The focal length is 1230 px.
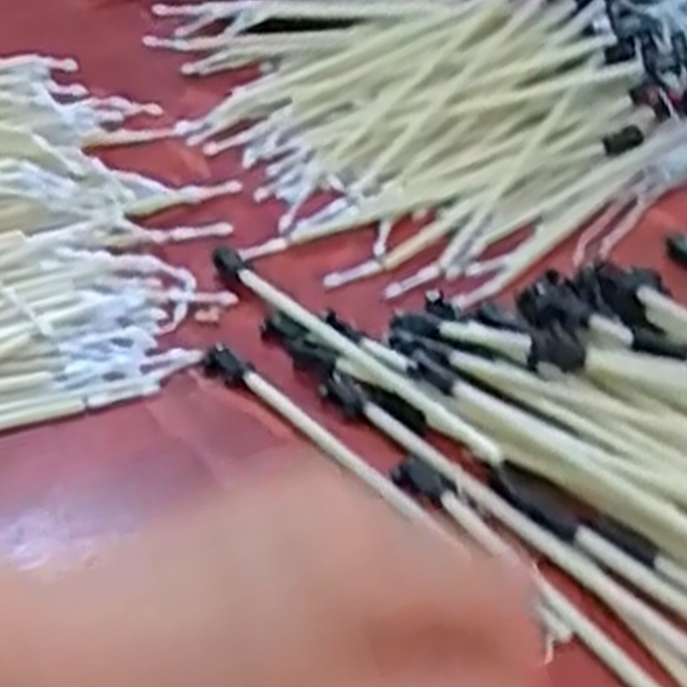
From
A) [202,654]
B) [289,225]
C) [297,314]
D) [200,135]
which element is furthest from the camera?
[200,135]

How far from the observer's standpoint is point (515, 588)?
0.29m

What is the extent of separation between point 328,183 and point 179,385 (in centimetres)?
16.7

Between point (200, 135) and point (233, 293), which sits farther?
point (200, 135)

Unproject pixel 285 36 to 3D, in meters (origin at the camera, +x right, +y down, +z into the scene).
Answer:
(-0.037, -0.192, 0.772)

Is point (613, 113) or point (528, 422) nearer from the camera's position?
point (528, 422)

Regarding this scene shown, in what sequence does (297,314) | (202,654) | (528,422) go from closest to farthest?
(202,654) < (528,422) < (297,314)

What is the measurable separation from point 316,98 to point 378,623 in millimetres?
472

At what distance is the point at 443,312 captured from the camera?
21.47 inches

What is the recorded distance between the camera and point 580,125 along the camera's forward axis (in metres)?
0.67

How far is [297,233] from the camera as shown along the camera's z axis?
0.62 metres

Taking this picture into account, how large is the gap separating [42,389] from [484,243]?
0.23 metres

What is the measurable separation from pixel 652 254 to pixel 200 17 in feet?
1.11

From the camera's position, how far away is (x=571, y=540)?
445 millimetres

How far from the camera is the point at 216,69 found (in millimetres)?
766

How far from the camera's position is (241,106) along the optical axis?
2.295ft

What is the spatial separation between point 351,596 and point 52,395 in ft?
0.90

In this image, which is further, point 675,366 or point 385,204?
point 385,204

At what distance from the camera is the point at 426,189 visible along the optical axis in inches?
25.25

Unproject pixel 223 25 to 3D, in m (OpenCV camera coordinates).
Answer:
(-0.075, -0.198, 0.768)

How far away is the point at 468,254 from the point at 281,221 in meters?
0.10

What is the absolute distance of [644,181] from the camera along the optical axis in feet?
2.17

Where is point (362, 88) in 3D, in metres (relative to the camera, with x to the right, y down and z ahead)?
(0.010, -0.146, 0.704)
